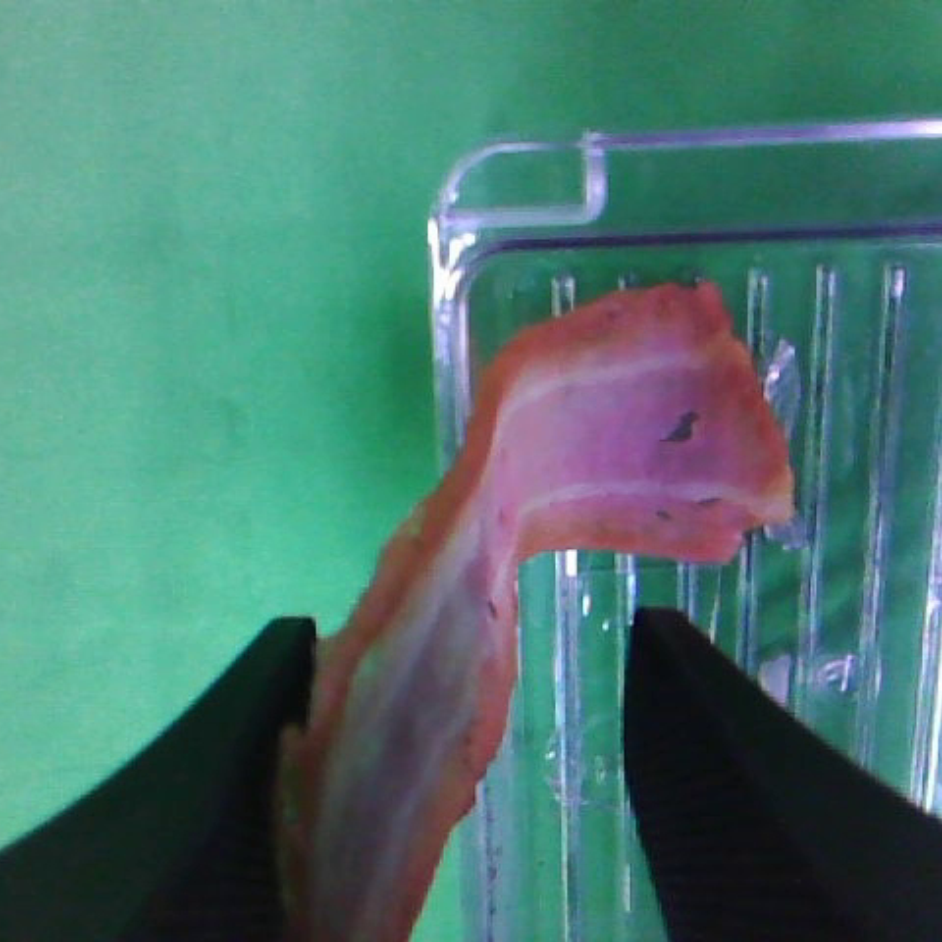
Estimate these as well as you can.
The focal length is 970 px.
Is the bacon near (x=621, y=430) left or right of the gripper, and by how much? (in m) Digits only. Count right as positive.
+0.028
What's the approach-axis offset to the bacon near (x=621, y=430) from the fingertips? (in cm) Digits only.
5.6
